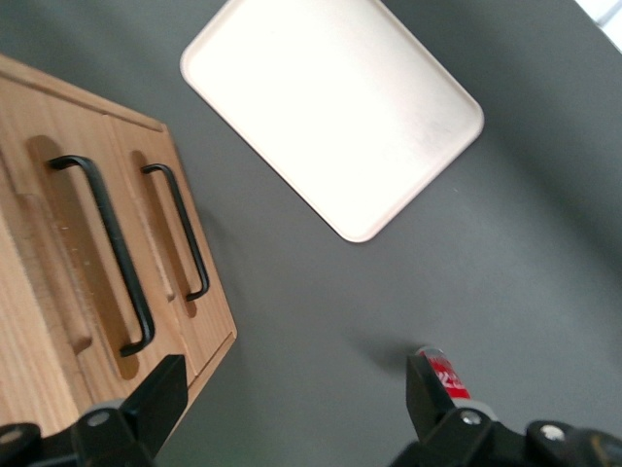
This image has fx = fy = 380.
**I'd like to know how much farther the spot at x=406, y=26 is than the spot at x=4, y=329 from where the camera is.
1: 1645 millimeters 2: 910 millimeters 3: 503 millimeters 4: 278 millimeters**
4

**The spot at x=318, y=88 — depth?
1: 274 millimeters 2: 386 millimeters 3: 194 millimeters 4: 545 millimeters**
4

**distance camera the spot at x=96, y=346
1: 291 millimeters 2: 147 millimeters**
1

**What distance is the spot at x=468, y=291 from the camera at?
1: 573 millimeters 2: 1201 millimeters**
1

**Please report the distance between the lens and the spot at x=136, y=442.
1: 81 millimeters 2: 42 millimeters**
1

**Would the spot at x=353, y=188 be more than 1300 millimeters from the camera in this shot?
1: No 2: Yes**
1

